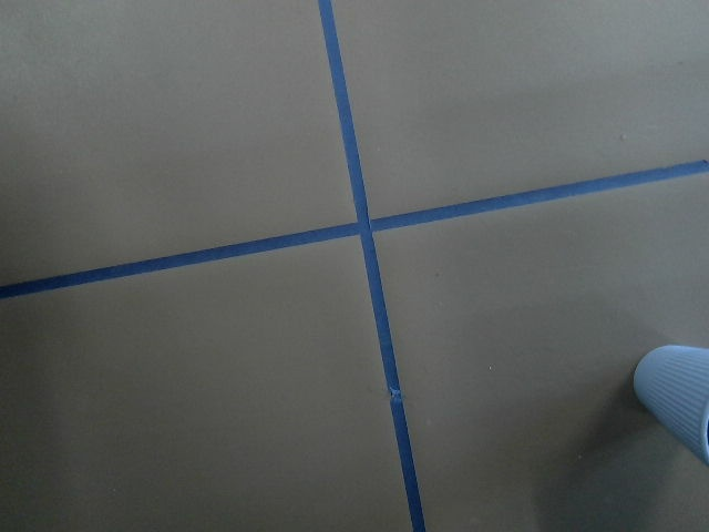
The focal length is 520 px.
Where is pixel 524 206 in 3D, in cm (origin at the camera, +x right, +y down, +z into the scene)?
(12.7, -4.7, 38.6)

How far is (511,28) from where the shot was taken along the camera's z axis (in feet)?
1.237

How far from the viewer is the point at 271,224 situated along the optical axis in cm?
39.4

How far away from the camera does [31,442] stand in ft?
1.349

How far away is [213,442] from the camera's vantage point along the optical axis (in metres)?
0.406

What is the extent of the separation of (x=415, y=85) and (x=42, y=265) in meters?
0.319

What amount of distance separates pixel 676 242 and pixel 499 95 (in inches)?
6.74

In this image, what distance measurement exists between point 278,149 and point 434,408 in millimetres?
232

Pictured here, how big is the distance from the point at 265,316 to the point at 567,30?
1.014ft

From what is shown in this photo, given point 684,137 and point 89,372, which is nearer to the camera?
point 684,137

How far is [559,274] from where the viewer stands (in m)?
0.388

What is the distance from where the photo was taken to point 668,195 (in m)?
0.381

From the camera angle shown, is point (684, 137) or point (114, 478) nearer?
point (684, 137)

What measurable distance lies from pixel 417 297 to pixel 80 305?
26.3 cm

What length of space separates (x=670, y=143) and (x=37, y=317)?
1.643ft

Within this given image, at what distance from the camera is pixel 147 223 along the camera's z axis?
39.7 cm

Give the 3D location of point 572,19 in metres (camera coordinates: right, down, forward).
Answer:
(0.158, -0.182, 0.375)

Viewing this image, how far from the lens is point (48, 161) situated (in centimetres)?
39.7

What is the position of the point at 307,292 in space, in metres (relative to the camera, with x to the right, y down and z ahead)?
(-0.037, 0.018, 0.396)

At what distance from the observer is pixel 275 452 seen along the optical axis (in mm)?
405

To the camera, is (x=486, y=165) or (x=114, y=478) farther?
(x=114, y=478)
